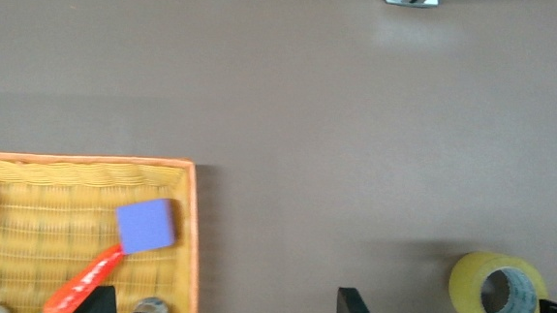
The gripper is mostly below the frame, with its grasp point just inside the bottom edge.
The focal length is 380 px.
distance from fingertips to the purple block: 33.3 centimetres.
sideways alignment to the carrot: Left 23.5 centimetres.
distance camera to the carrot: 48.8 centimetres.
